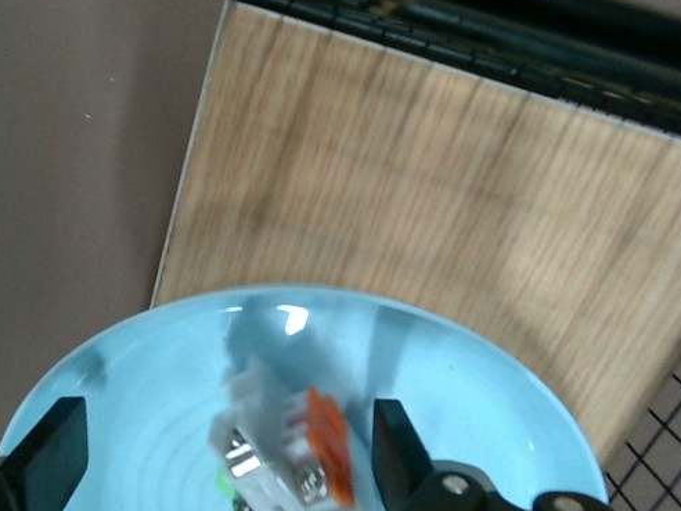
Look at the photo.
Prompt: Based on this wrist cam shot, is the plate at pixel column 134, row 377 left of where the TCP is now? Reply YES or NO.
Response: YES

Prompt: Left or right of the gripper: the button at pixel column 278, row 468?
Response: right

